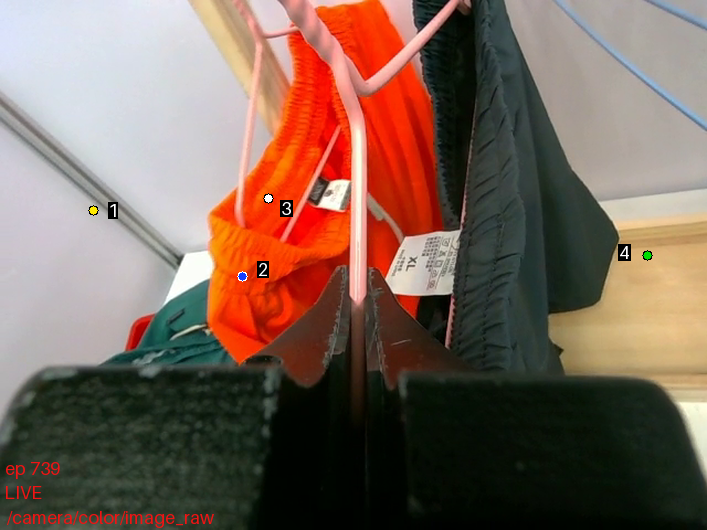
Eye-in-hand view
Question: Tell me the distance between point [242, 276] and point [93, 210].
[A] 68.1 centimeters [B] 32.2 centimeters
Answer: [A]

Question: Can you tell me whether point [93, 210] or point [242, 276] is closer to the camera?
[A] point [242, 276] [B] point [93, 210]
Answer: [A]

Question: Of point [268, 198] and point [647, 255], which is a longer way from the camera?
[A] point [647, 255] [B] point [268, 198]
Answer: [A]

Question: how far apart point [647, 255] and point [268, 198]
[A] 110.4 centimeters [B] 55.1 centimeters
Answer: [B]

